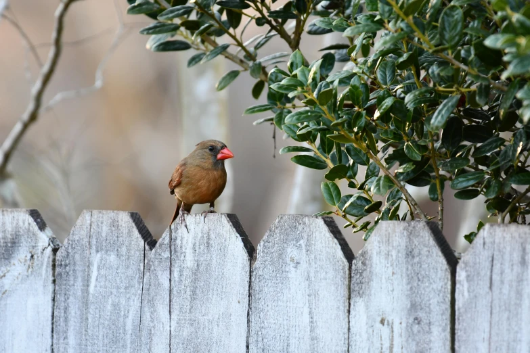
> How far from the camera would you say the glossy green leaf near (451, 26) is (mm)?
995 millimetres from the camera.
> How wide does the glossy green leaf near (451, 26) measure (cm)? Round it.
Something like 3 centimetres.
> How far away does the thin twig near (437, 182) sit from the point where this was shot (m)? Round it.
1.12 metres, roughly.
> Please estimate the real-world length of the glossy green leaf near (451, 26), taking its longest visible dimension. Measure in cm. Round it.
Approximately 5 centimetres.
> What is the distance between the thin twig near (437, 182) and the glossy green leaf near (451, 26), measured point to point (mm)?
Somewhere around 220 millimetres.
